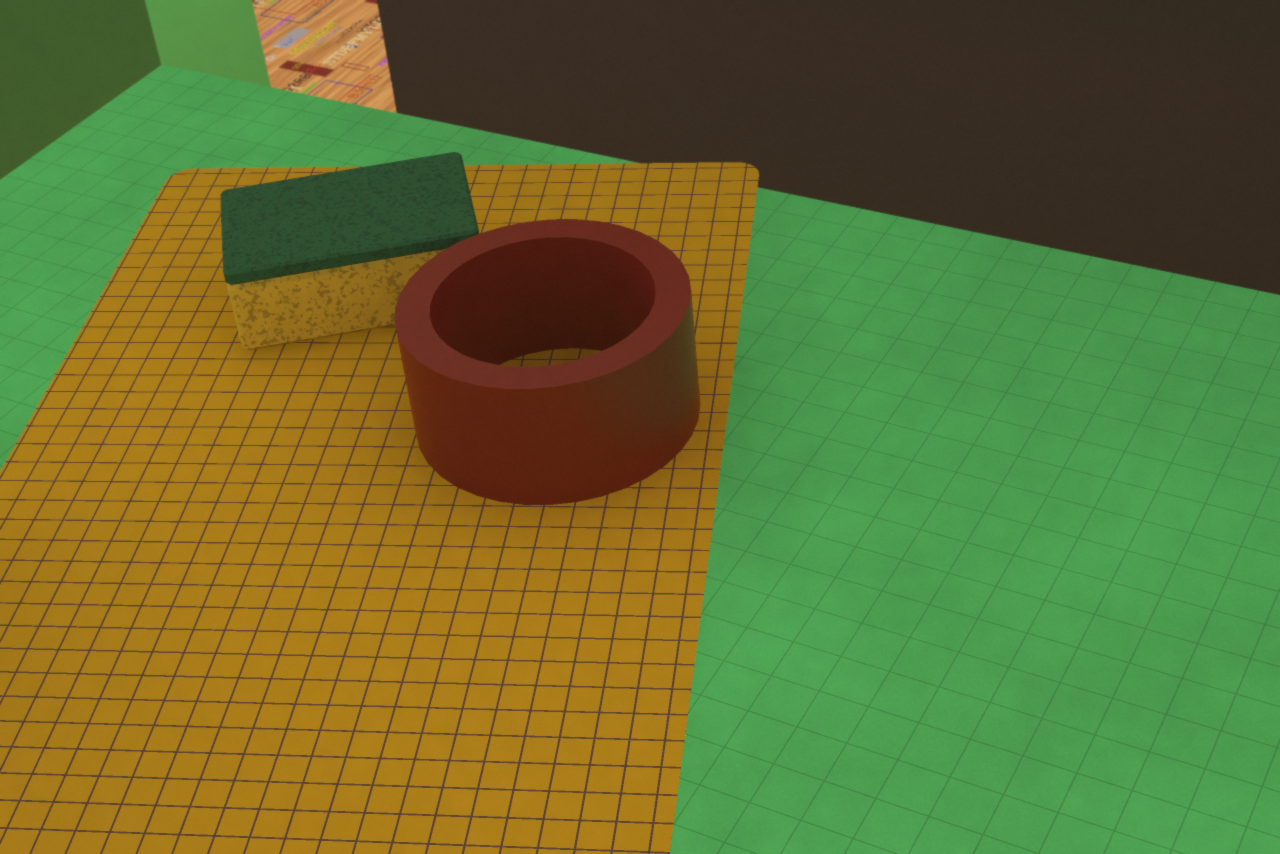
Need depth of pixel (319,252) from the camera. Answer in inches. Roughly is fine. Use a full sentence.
Seen from the camera, pixel (319,252) lies at a depth of 29 inches.

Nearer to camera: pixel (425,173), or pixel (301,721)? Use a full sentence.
Out of pixel (425,173) and pixel (301,721), closest to the camera is pixel (301,721).

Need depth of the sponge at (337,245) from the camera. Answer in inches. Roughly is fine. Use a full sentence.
The sponge at (337,245) appears at a camera distance of 29 inches.

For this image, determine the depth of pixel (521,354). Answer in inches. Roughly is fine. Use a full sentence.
The distance from the camera to pixel (521,354) comes out to 29 inches.

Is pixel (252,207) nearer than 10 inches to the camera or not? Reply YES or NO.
NO.

